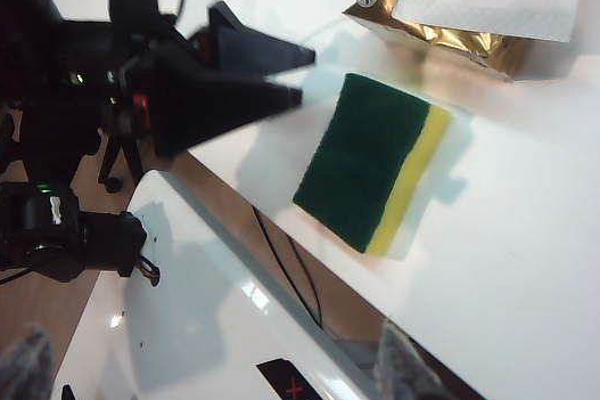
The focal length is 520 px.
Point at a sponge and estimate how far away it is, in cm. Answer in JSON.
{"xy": [381, 138], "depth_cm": 32.6}
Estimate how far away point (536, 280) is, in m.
0.271
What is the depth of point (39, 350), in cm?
8.8
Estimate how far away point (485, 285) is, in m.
0.290
